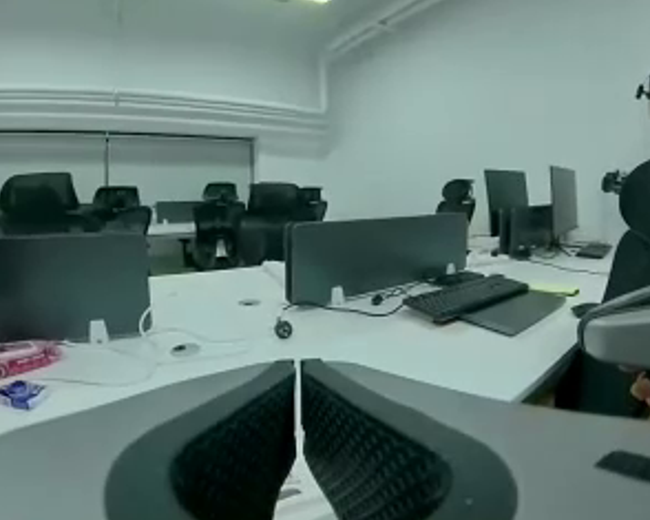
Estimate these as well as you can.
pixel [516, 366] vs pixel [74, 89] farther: pixel [74, 89]
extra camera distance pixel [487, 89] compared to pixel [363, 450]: 7.7 feet
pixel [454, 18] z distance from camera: 8.2 feet
